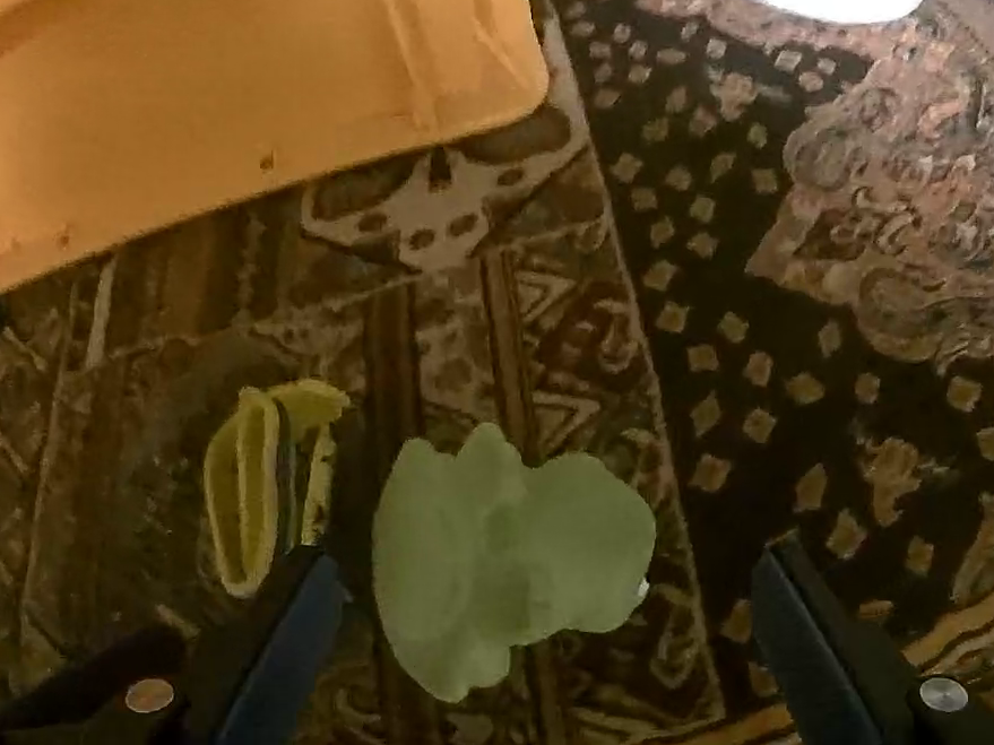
With the pale green soft toy at (499, 551) as reference, camera depth of the patterned cloth at (794, 270): farther.
In the frame, the pale green soft toy at (499, 551) relative to the yellow bin at (78, 77) is on the right.
Carrying the yellow bin at (78, 77) to the patterned cloth at (794, 270) means a horizontal move to the right in the frame.
In image terms, the vertical direction the yellow bin at (78, 77) must move to reach the pale green soft toy at (499, 551) is down.
Toward the patterned cloth at (794, 270), the pale green soft toy at (499, 551) must move in the image in this vertical direction: up.
